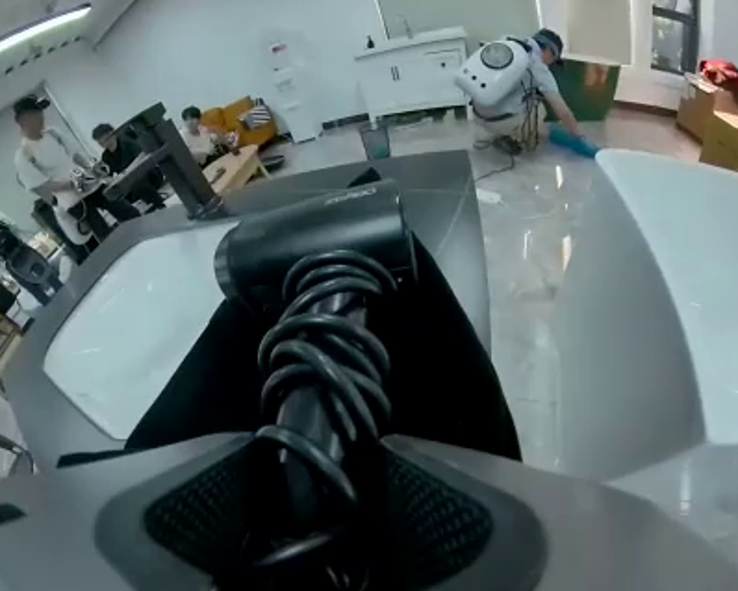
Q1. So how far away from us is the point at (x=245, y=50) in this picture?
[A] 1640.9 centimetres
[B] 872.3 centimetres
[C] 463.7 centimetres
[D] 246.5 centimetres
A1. D

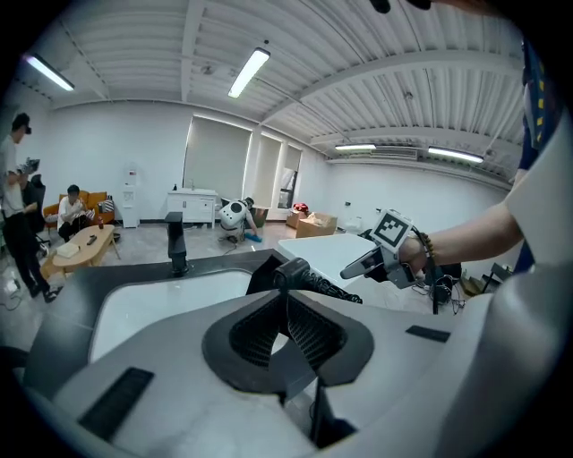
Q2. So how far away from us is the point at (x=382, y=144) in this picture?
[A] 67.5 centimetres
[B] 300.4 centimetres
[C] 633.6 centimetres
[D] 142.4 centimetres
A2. B

